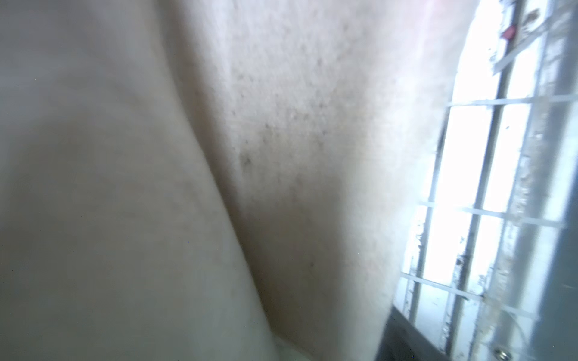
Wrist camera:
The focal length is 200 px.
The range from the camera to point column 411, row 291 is 7.2 in.
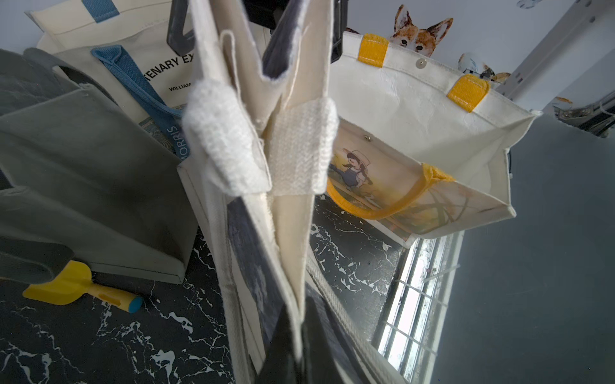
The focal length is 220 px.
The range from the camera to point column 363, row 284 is 15.9 in.
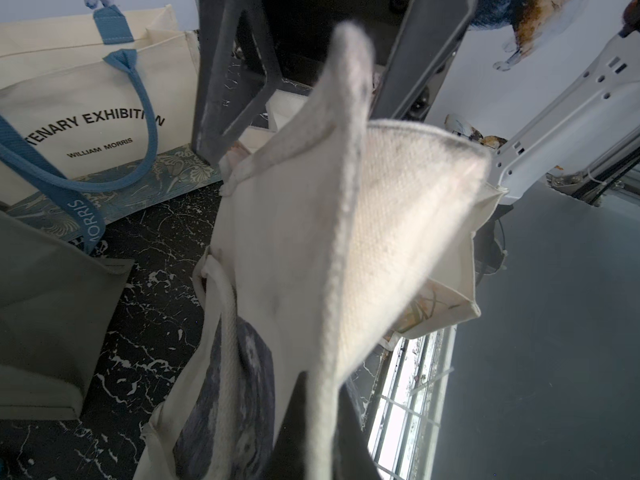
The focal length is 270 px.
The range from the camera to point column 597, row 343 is 18.3 in.
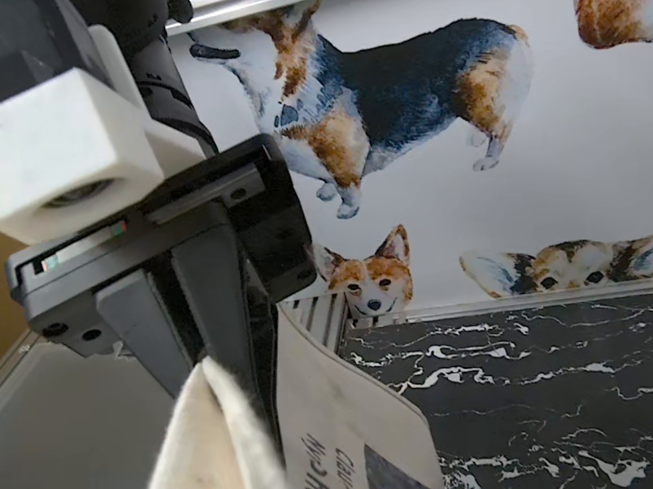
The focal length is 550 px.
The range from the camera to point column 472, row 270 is 29.8 in.
